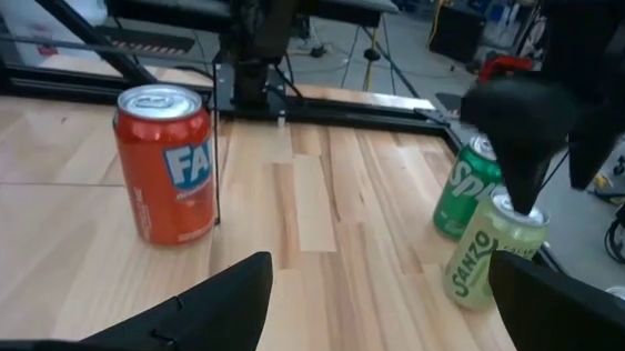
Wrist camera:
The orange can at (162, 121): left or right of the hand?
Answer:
Left.
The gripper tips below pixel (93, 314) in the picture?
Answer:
No.
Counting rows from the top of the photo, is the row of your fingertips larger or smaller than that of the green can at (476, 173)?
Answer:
Larger.
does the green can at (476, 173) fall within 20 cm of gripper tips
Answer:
No.
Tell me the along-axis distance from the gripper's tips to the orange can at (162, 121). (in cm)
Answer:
14.8 cm.
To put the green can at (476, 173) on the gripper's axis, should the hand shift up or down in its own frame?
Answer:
Down.
